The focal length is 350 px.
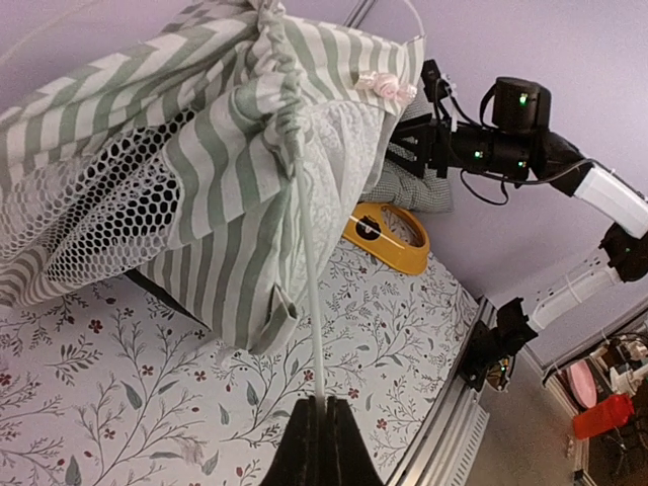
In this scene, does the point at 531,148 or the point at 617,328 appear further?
the point at 617,328

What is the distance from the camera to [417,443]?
1.451 ft

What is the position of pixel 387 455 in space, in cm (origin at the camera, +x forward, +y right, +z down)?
(40.8, 9.2, 30.0)

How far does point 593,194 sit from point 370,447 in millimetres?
455

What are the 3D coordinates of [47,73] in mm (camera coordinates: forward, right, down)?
(364, -412, -248)

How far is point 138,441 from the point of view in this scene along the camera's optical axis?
10.88 inches

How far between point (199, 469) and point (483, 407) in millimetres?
524

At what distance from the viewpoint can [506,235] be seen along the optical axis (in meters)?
0.761

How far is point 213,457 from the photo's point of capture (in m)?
0.307

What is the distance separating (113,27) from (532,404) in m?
1.115

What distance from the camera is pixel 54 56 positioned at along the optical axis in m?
0.353

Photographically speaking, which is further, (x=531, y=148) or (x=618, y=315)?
(x=618, y=315)

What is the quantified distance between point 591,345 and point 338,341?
69.4 cm

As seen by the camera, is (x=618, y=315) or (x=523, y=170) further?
(x=618, y=315)

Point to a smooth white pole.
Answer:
(313, 314)

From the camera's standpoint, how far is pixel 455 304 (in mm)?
739

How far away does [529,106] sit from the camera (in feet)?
1.089

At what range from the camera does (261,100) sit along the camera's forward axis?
142 millimetres
